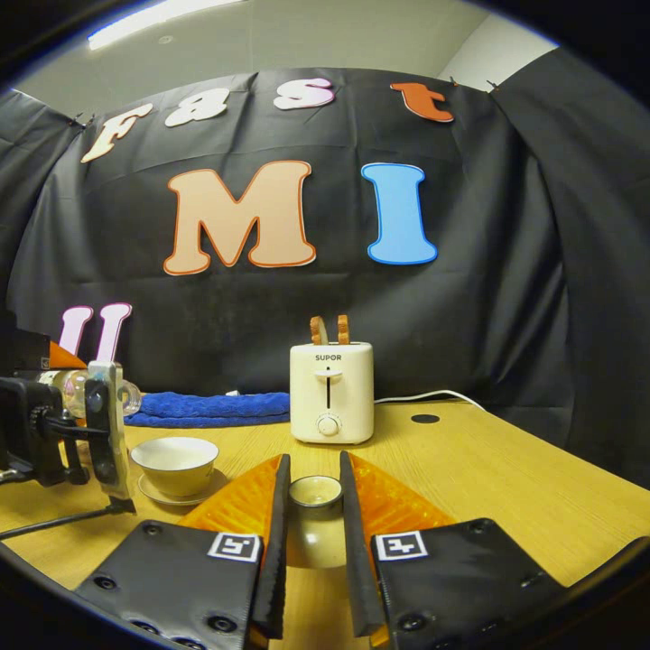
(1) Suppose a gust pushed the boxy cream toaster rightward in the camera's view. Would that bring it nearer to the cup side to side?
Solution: No
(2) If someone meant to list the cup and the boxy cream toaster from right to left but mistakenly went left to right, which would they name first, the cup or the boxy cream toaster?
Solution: The cup
